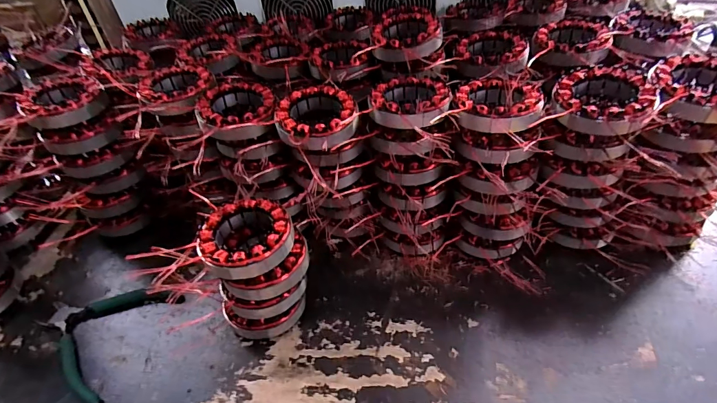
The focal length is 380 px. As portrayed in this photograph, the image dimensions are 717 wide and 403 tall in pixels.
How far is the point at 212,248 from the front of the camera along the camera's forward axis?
348mm

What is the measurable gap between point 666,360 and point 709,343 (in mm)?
52

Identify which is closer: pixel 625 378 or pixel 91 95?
pixel 625 378

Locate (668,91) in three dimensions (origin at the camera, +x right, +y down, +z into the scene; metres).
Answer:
(0.289, -0.103, 0.358)

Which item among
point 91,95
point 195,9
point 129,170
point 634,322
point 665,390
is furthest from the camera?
point 195,9

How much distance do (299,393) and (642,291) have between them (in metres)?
0.379

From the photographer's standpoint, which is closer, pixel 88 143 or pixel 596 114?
pixel 596 114

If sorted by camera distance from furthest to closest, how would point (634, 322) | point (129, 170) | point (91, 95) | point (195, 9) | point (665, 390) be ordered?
point (195, 9) → point (129, 170) → point (91, 95) → point (634, 322) → point (665, 390)

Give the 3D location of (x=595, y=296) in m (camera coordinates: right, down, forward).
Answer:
(0.258, 0.104, 0.419)

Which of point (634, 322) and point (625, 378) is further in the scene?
point (634, 322)

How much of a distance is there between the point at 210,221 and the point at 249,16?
1.270 ft

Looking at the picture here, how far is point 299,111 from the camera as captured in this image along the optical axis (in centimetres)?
42.6

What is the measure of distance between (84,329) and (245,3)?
519 millimetres

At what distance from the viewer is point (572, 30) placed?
1.636 ft

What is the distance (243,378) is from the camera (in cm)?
38.0

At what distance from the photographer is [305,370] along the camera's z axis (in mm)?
384

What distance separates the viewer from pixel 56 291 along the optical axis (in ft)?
1.538

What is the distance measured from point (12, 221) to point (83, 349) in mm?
231

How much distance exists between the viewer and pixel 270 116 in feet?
1.337

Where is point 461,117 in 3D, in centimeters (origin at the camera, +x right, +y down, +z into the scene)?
(10.5, -8.5, 39.3)

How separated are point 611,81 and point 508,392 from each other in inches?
12.61

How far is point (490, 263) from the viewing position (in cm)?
45.5

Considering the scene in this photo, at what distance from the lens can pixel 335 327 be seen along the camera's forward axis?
41.6 cm
